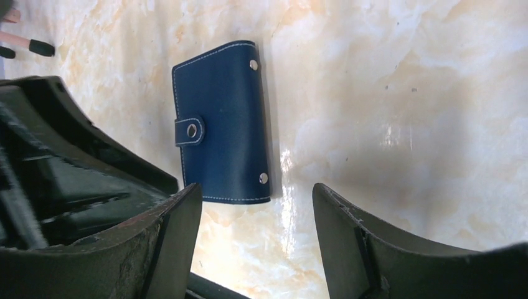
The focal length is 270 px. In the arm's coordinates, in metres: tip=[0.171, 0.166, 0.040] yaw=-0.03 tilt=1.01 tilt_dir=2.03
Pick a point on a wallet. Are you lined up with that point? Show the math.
Wallet: pixel (216, 87)
Spot straight below the gripper: (286, 182)
Offset right in the picture ~ -0.043 m
Offset up in the picture ~ 0.063 m
Picture right, in the arm's axes = (cos(yaw), sin(yaw)) = (cos(-0.03), sin(-0.03)) = (1.000, -0.030)
Picture up, in the arm's axes = (-sin(yaw), cos(yaw)) = (0.030, 1.000)
Move = offset right * picture right + offset up * picture up = -0.043 * (1.000, -0.030) + 0.063 * (0.030, 1.000) = (-0.041, 0.064) m
Goal = tip + move = (0.171, 0.166) + (-0.041, 0.064) = (0.130, 0.230) m
Distance to move = sqrt((-0.041)**2 + 0.064**2) = 0.076 m
Lined up (within 0.02 m)? 0.076 >= 0.02, so no
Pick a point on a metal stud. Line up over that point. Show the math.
Metal stud: pixel (253, 65)
Spot straight below the gripper: (286, 182)
Offset right in the picture ~ -0.017 m
Offset up in the picture ~ 0.076 m
Picture right, in the arm's axes = (cos(yaw), sin(yaw)) = (cos(-0.03), sin(-0.03)) = (1.000, -0.030)
Picture up, in the arm's axes = (-sin(yaw), cos(yaw)) = (0.030, 1.000)
Move = offset right * picture right + offset up * picture up = -0.017 * (1.000, -0.030) + 0.076 * (0.030, 1.000) = (-0.015, 0.077) m
Goal = tip + move = (0.171, 0.166) + (-0.015, 0.077) = (0.156, 0.243) m
Distance to move = sqrt((-0.015)**2 + 0.077**2) = 0.078 m
Lined up before moving (within 0.02 m)? 0.078 >= 0.02, so no
